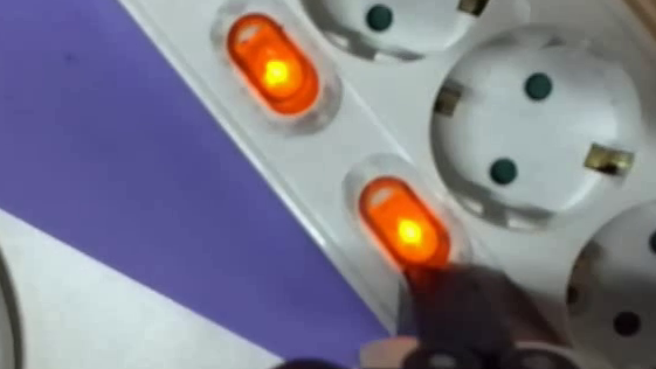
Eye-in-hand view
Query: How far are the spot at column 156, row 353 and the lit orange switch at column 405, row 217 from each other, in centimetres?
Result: 8.5 centimetres
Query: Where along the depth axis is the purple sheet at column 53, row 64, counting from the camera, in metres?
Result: 0.214 metres
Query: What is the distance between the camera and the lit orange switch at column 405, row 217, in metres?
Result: 0.170 metres
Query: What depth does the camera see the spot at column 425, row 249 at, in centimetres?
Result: 17.0 centimetres
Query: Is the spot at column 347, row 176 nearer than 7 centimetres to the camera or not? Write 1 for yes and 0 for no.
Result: 0
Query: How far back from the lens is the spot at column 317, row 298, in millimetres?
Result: 213 millimetres
